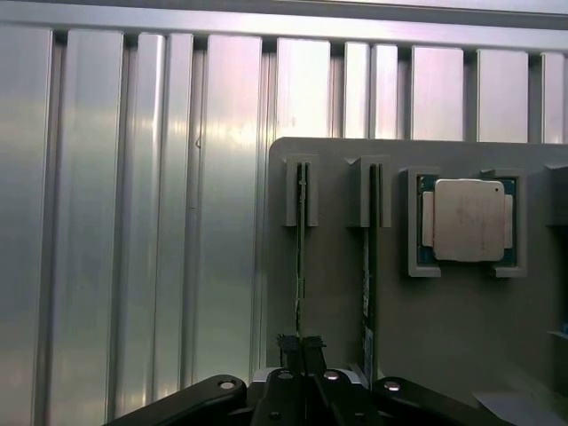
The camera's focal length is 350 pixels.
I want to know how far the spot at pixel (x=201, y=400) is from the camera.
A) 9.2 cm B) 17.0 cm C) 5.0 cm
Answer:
A
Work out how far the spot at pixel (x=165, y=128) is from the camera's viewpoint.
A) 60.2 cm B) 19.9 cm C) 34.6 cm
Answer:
B
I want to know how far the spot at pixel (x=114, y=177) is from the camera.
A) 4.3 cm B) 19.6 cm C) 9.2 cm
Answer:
B
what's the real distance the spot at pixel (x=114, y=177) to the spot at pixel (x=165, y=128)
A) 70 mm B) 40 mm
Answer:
B
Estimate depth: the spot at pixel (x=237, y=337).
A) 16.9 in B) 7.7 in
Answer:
B
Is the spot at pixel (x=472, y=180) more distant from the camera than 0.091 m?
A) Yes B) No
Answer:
A
